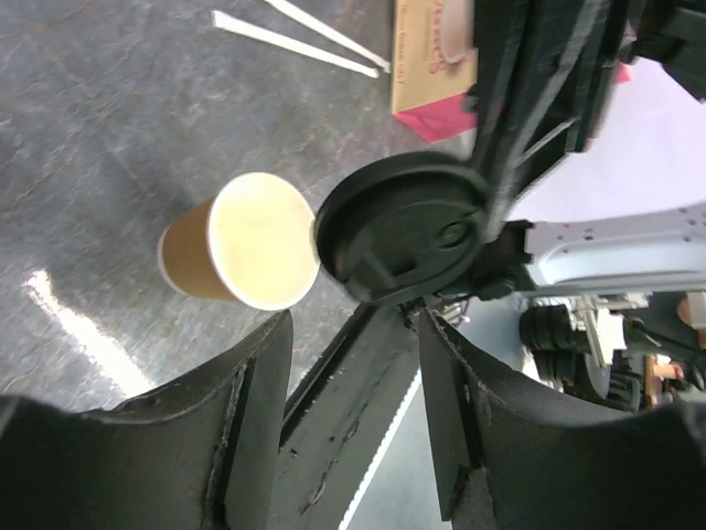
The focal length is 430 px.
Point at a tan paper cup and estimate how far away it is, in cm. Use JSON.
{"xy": [263, 258], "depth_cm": 33.4}
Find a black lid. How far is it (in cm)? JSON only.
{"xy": [398, 231], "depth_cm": 18.8}
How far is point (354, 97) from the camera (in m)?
0.521
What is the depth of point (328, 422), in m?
0.429
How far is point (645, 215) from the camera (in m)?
0.452
